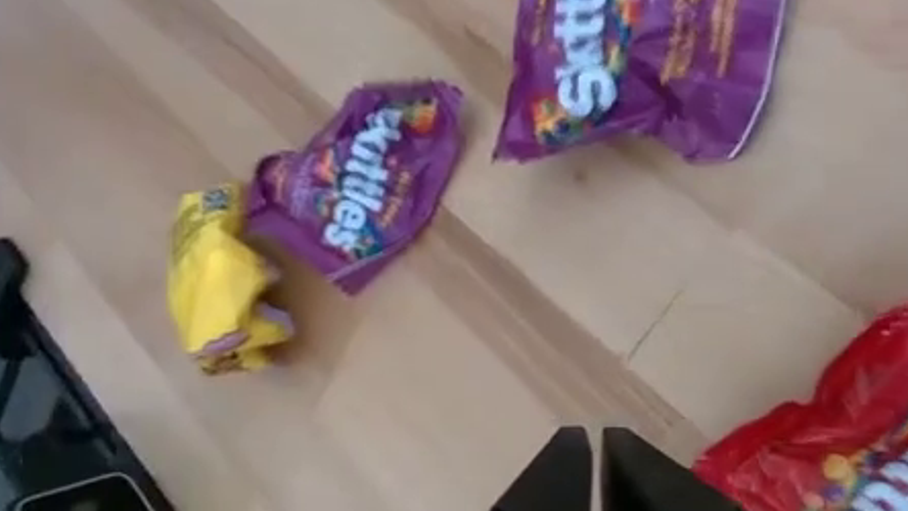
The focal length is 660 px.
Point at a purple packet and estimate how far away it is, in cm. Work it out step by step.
Position in the image: (645, 33)
Edges: (514, 61), (774, 61)
Apparent span = 774 - 514 = 260 px
Real span: about 6.5 cm
Distance = focal length * real span / apparent span = 660 * 6.5 / 260 = 16.5 cm
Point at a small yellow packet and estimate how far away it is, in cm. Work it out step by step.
Position in the image: (232, 326)
Edges: (193, 192), (246, 368)
Apparent span = sqrt((246 - 193)^2 + (368 - 192)^2) = 184 px
Real span: about 6.4 cm
Distance = focal length * real span / apparent span = 660 * 6.4 / 184 = 23.0 cm
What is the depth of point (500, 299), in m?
0.199
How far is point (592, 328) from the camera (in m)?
0.186
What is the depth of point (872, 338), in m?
0.141
